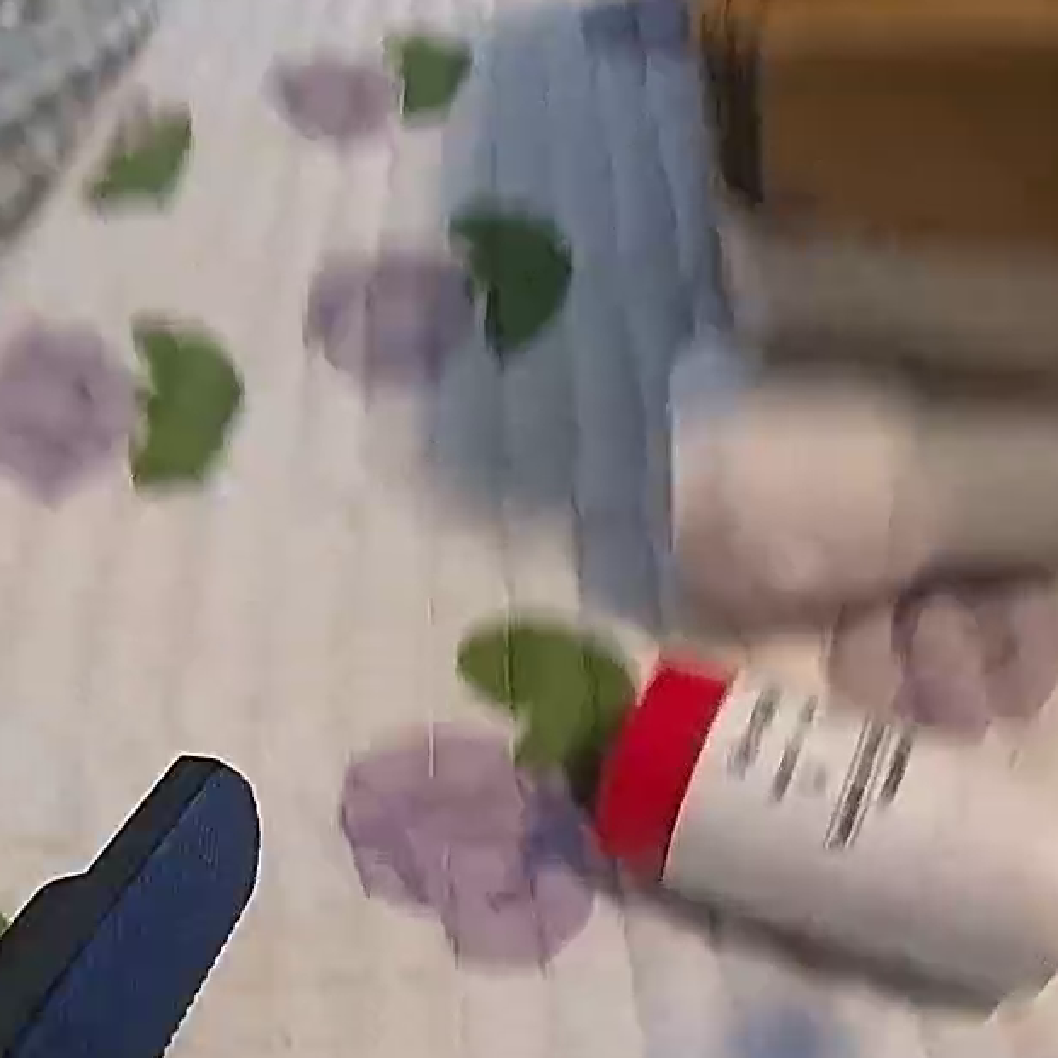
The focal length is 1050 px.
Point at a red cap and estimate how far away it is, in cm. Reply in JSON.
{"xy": [661, 738], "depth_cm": 15.4}
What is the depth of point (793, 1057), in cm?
14.5
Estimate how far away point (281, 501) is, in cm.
19.1
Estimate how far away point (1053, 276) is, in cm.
16.6
